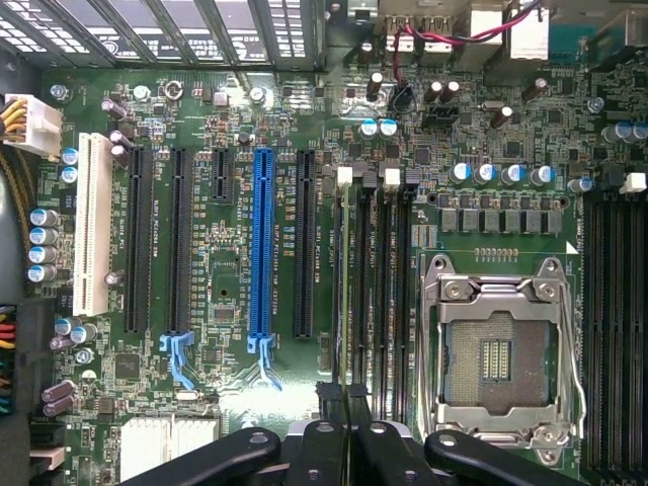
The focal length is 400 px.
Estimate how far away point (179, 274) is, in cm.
19.4
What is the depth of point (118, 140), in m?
0.190
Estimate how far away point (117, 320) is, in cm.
19.9
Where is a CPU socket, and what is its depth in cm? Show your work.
Pixel: (498, 353)
Edges: (417, 357), (576, 362)
Size in pixels = sqrt((576 - 417)**2 + (362 - 357)**2) = 159 px
Actual size ~ 7.8 cm
Distance from the camera = focal length * actual size / size in pixels = 400 * 7.8 / 159 = 19.6 cm
